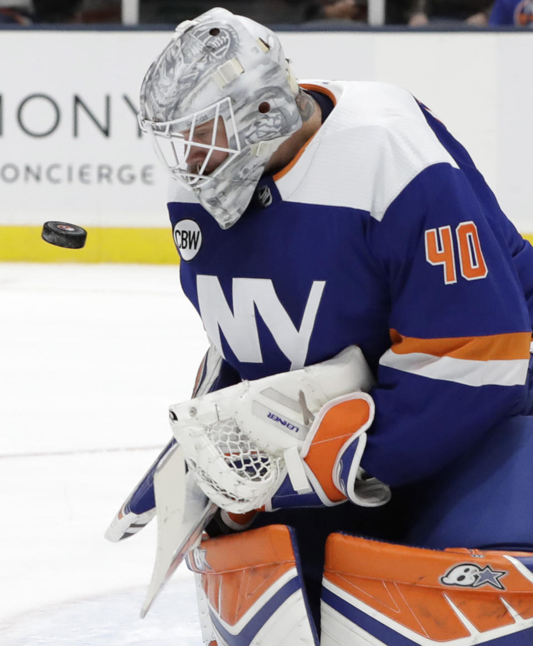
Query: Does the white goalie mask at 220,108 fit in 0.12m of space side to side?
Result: Nope
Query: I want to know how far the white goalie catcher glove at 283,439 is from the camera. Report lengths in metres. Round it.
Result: 2.6
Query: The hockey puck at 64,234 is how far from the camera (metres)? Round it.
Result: 2.9
